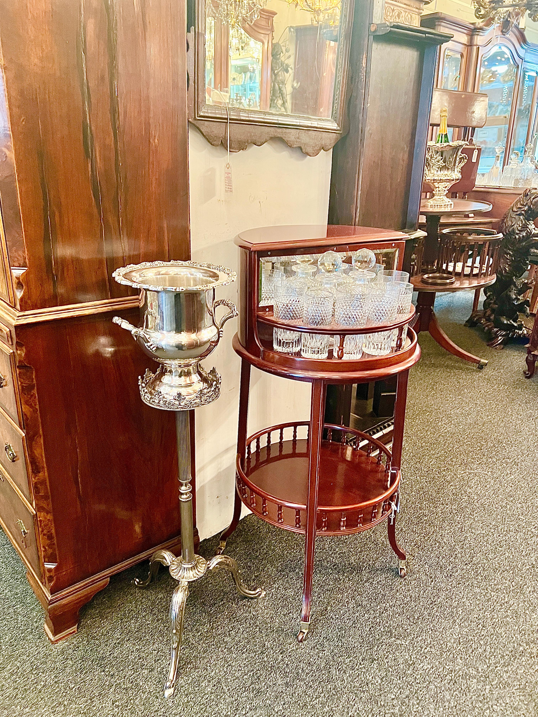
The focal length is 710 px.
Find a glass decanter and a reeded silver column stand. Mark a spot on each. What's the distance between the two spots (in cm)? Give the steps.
Glass decanter: at (495, 169), depth ~ 428.6 cm
Reeded silver column stand: at (181, 391), depth ~ 131.0 cm
Gap in the image plane ~ 195.2 cm
Depth gap = 428.6 - 131.0 = 297.6 cm
Distance = sqrt(gap in the image plane**2 + depth gap**2) = sqrt(195.2**2 + 297.6**2) = 355.9 cm
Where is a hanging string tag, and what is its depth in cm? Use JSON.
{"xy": [228, 165], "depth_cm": 153.1}
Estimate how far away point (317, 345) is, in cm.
140.1
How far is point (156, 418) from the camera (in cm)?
152.1
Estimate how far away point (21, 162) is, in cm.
121.9
